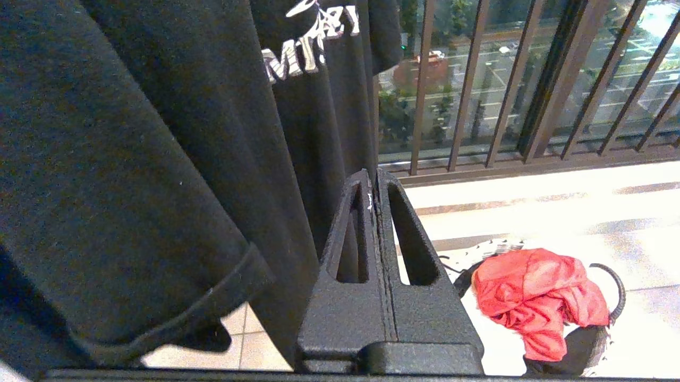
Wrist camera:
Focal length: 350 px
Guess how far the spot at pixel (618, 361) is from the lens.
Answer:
1045 mm
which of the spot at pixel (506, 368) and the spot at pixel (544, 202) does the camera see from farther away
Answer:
the spot at pixel (544, 202)
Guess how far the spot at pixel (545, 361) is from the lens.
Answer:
715 mm
